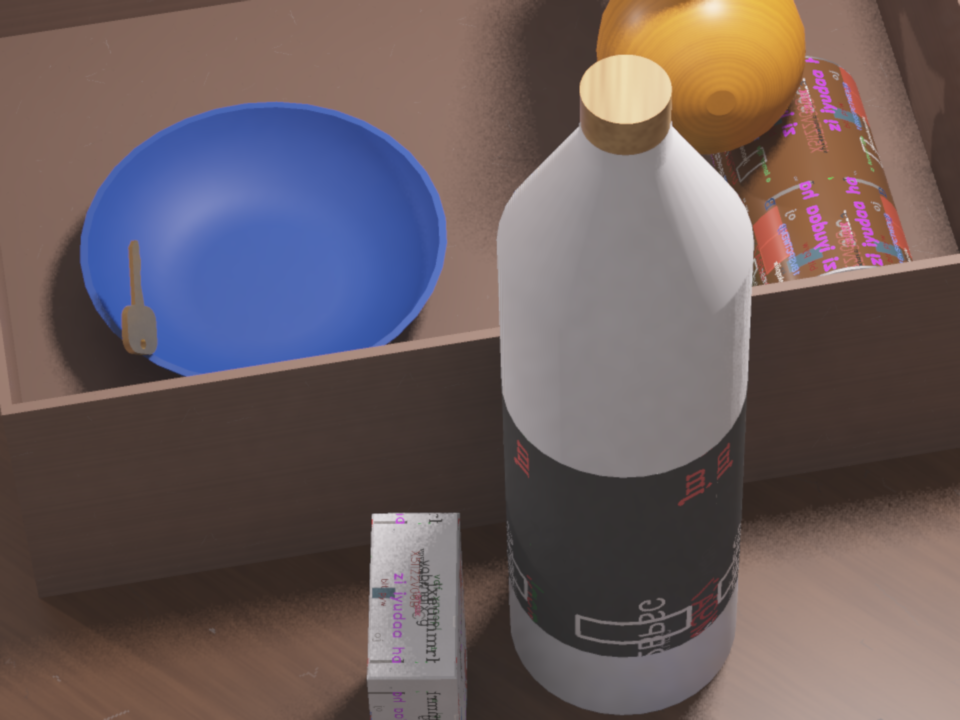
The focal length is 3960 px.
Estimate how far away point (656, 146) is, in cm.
130.1
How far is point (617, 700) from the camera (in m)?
1.51
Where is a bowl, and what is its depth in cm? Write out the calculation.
Pixel: (266, 237)
Opposite edges: (80, 261), (441, 204)
Apparent span = sqrt((441 - 80)**2 + (261 - 204)**2) = 365 px
Actual span ~ 15.0 cm
Distance = focal length * actual span / apparent span = 3960 * 15.0 / 365 = 162.7 cm
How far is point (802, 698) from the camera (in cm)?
151.8
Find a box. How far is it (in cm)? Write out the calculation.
Pixel: (416, 618)
Opposite edges: (369, 616), (464, 616)
Apparent span = 464 - 369 = 95 px
Actual span ~ 3.5 cm
Distance = focal length * actual span / apparent span = 3960 * 3.5 / 95 = 145.9 cm
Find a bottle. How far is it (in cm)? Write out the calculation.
Pixel: (624, 402)
Opposite edges: (502, 385), (746, 385)
Apparent span = 746 - 502 = 244 px
Actual span ~ 8.6 cm
Distance = focal length * actual span / apparent span = 3960 * 8.6 / 244 = 139.6 cm
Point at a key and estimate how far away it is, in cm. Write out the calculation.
Pixel: (137, 313)
Opposite edges: (139, 243), (139, 354)
Apparent span = 354 - 243 = 111 px
Actual span ~ 4.5 cm
Distance = focal length * actual span / apparent span = 3960 * 4.5 / 111 = 160.5 cm
